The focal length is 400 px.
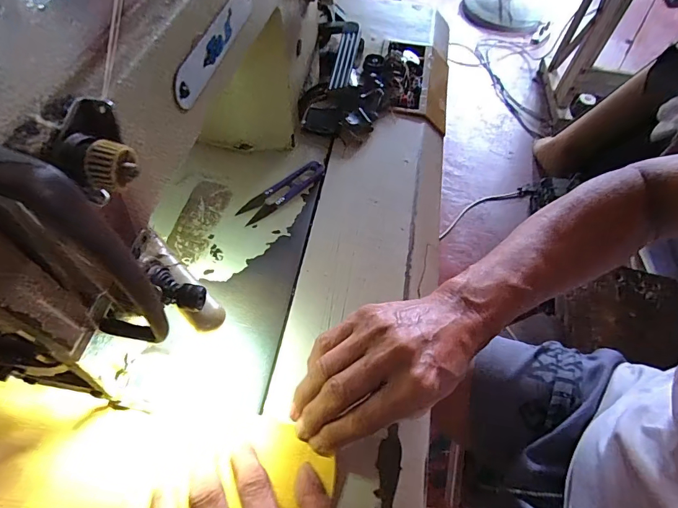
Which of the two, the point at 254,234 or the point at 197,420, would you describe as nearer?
the point at 197,420

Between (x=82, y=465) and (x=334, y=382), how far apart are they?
16.9cm

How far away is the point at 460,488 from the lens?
51.4cm

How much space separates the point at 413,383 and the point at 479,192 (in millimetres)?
1360

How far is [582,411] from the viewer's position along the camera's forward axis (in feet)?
1.383

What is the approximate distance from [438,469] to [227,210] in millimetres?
436

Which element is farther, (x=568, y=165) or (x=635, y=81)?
(x=568, y=165)

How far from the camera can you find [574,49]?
1.695 m

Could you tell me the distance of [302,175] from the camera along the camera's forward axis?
401mm

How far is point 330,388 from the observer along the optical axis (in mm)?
245

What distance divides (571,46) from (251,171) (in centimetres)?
189.2

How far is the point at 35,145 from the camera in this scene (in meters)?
0.113

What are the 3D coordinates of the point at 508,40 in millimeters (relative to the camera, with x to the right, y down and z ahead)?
(890, -1120, 2081)

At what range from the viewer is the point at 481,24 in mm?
2131

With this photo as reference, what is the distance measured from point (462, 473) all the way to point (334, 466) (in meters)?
0.343

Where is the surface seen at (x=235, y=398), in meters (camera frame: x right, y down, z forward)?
(-0.074, 0.104, 0.284)

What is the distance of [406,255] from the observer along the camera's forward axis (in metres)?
0.360

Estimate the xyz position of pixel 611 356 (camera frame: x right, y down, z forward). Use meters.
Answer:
(0.334, 0.125, 0.485)

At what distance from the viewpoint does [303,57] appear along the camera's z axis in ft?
1.331

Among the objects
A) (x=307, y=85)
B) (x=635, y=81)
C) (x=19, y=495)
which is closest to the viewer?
(x=19, y=495)

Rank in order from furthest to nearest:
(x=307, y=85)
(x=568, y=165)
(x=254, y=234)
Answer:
(x=568, y=165) → (x=307, y=85) → (x=254, y=234)

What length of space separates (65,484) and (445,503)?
44.4 cm

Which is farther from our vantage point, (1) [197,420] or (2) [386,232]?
(2) [386,232]
